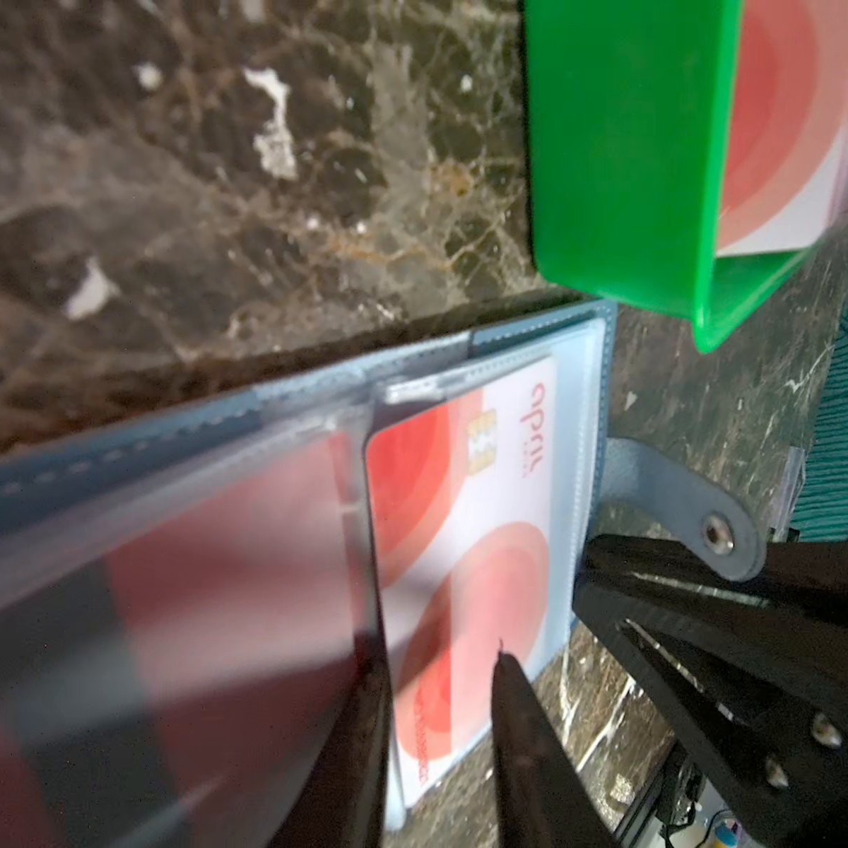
distance, fingertips to the green tray at (630, 63) (millimeters):
108
